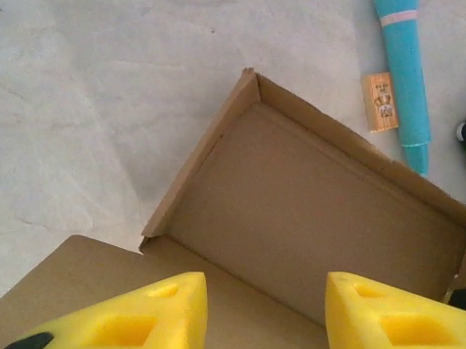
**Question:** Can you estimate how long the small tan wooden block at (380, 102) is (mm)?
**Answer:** 61

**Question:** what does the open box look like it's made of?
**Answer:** brown cardboard

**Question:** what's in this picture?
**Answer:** an open brown box lies on a pale grey surface near a blue pen-like object and a small tan block, with yellow gripper fingers at the bottom edge.

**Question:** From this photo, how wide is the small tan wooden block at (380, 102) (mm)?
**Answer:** 32

